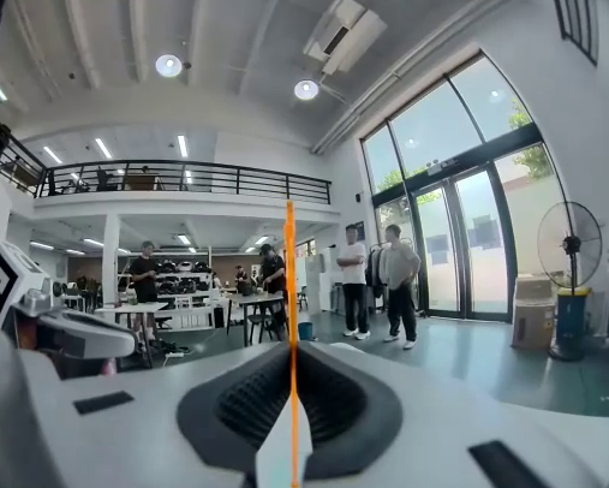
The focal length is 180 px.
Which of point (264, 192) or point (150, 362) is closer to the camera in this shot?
point (150, 362)

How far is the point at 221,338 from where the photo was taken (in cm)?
285.7

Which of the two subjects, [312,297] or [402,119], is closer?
[402,119]

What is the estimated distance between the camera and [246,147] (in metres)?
4.641

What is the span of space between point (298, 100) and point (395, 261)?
528.6cm

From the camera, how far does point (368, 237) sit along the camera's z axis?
4.281 metres

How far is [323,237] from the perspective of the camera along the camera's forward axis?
5943 millimetres

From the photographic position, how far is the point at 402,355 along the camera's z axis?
73.57 inches

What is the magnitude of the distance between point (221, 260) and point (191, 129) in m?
4.560

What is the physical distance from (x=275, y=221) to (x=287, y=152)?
231.5 cm

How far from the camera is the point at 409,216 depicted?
367.0cm

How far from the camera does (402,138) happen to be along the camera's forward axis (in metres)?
3.662

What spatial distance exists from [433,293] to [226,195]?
4.707m

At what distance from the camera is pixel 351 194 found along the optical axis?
480.7 centimetres

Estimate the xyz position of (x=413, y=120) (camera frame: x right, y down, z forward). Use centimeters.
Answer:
(248.5, -277.0, 335.2)

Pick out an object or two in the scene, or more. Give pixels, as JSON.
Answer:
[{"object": "stick", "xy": [291, 305]}]

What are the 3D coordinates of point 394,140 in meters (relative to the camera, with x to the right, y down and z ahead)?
(2.178, -2.491, 3.835)

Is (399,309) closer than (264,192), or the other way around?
(399,309)
